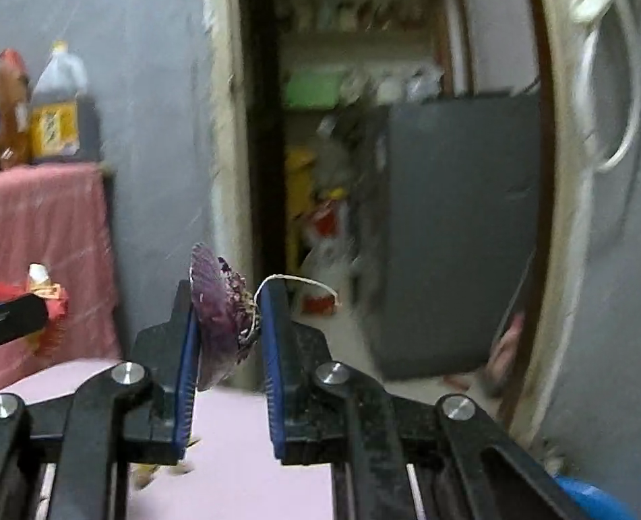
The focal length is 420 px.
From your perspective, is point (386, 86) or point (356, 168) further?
point (386, 86)

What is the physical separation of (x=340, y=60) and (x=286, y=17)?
0.343 metres

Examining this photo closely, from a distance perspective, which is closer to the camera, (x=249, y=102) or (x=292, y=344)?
(x=292, y=344)

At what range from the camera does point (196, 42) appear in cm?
65.6

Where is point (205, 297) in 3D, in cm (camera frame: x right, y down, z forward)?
(-2.9, 1.0, 10.2)

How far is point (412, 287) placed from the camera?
1.176 metres

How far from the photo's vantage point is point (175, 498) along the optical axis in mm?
287

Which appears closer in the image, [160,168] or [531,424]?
[160,168]

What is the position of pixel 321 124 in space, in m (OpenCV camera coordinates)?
(0.014, -0.575, 1.707)

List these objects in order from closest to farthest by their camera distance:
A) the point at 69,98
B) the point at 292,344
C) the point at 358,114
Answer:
the point at 292,344
the point at 69,98
the point at 358,114

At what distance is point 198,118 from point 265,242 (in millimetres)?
940

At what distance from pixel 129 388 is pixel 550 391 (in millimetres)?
1044

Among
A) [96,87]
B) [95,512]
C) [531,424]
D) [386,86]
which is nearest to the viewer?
[95,512]

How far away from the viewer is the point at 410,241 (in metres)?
1.132

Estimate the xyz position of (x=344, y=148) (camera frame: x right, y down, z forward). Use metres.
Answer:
(0.109, -0.458, 1.687)

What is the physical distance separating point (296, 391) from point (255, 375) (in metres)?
0.890

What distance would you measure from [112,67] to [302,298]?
1.267m

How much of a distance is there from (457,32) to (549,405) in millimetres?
1604

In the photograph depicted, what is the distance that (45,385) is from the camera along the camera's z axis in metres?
0.399

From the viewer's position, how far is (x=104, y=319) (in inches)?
27.12

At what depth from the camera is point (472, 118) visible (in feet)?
3.413

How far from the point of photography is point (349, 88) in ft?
5.814

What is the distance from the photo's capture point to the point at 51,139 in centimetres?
62.1
